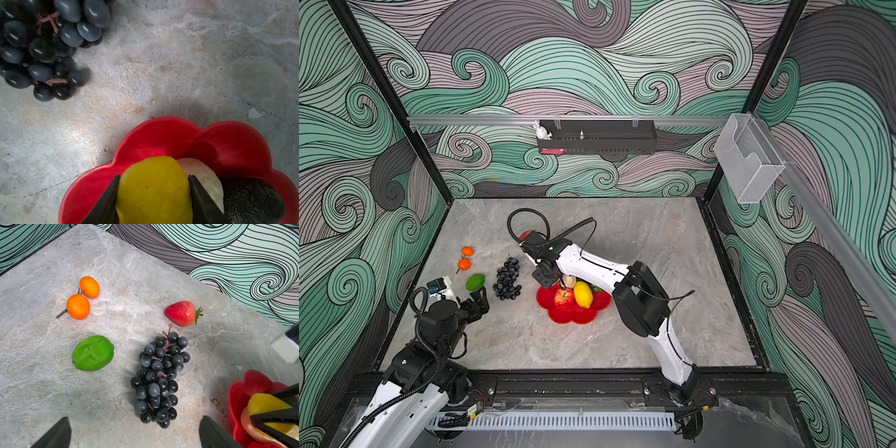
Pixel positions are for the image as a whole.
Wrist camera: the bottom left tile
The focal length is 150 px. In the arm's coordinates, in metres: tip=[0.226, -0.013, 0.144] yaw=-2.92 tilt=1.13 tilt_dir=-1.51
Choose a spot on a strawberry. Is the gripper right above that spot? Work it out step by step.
Strawberry: at (181, 313)
Spot straight below the gripper: (100, 438)
Offset right in the picture ≈ 0.153 m
Offset up in the picture ≈ 0.232 m
Picture right, in the arm's axes = (cos(yaw), sin(yaw)) = (cos(-2.92), sin(-2.92)) = (-0.976, -0.220)
Picture up, in the arm's axes = (-sin(yaw), cos(yaw)) = (0.220, -0.976)
Move = offset right · picture right + offset up · picture up = 0.153 · (-0.976, -0.220) + 0.232 · (0.220, -0.976) = (-0.098, -0.260) m
Goal = tip + move = (0.226, -0.013) + (-0.098, -0.260) = (0.128, -0.273) m
Length of the move = √((-0.098)² + (-0.260)²) = 0.278 m
Lined up (within 0.02 m)? 0.278 ≥ 0.02, so no
